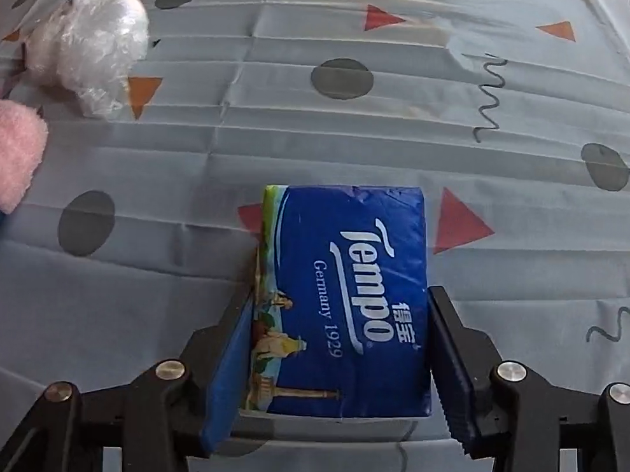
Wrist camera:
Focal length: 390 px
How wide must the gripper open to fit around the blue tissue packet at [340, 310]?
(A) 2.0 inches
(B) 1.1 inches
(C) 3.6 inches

(A) 2.0 inches

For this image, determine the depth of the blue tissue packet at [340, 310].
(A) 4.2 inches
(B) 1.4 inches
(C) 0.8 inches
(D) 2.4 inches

(A) 4.2 inches

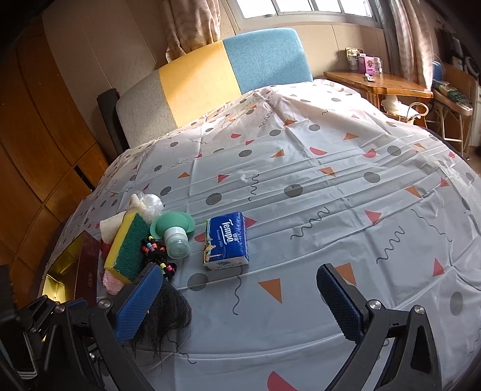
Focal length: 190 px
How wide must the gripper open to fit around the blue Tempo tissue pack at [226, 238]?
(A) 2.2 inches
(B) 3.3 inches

(A) 2.2 inches

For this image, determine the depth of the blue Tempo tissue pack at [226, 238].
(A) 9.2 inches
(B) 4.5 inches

(A) 9.2 inches

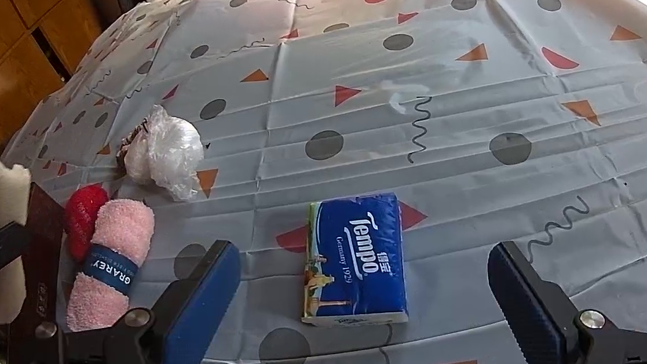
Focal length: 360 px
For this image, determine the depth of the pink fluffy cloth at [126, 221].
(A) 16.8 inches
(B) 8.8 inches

(B) 8.8 inches

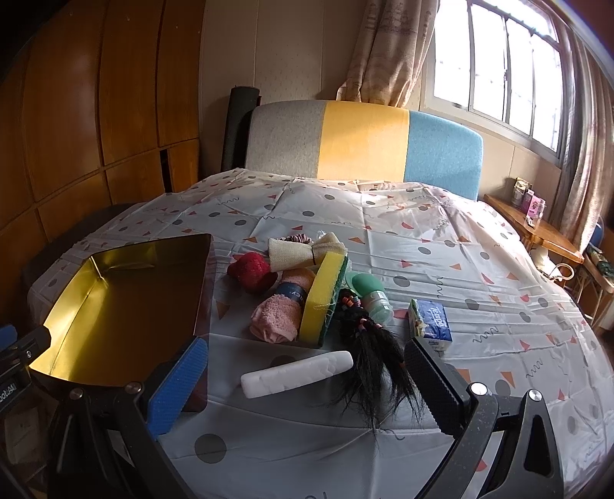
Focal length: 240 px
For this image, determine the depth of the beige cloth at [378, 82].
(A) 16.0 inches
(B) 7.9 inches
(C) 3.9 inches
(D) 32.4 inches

(D) 32.4 inches

